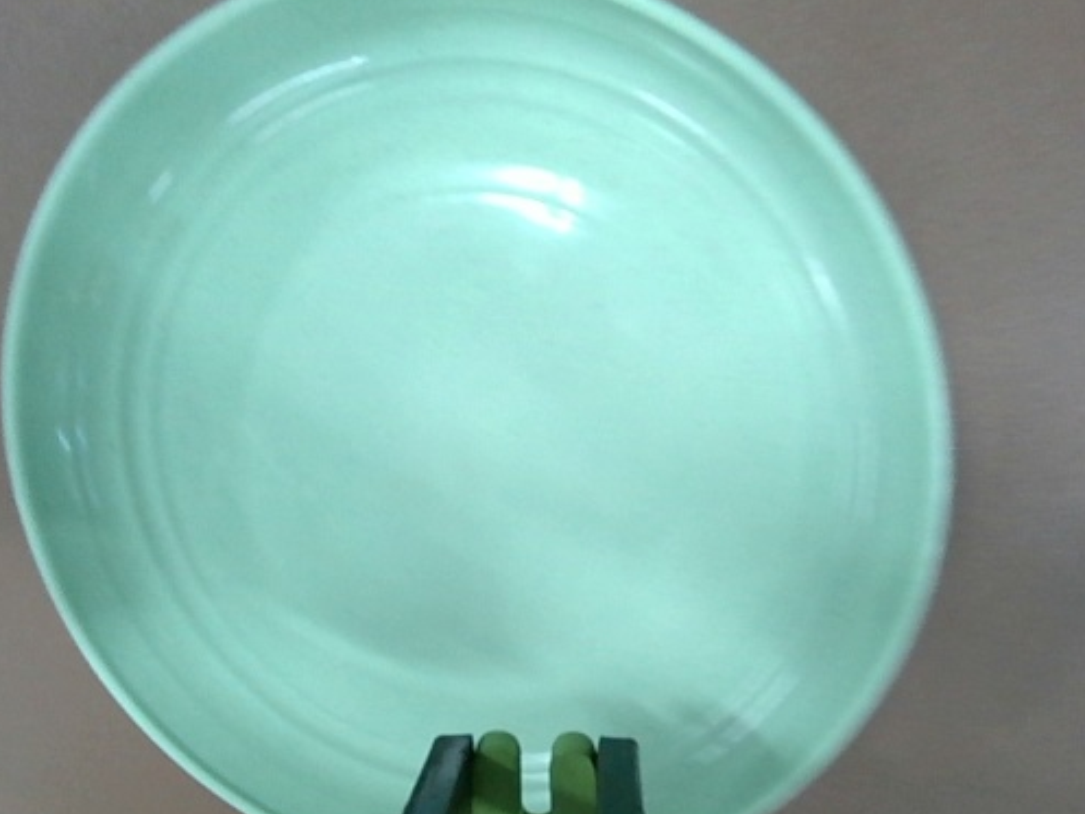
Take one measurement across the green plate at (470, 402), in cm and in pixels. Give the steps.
Actual size ~ 19.4 cm
Opposite edges: (2, 404), (948, 409)
Size in pixels = sqrt((948 - 2)**2 + (409 - 404)**2) = 946 px
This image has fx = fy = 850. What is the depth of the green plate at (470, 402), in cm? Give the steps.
Distance from the camera = focal length * actual size / size in pixels = 850 * 19.4 / 946 = 17.4 cm
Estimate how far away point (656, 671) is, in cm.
20.4
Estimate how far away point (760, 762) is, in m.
0.188
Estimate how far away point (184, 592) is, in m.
0.210
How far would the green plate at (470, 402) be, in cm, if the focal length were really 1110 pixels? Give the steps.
Distance from the camera = focal length * actual size / size in pixels = 1110 * 19.4 / 946 = 22.8 cm
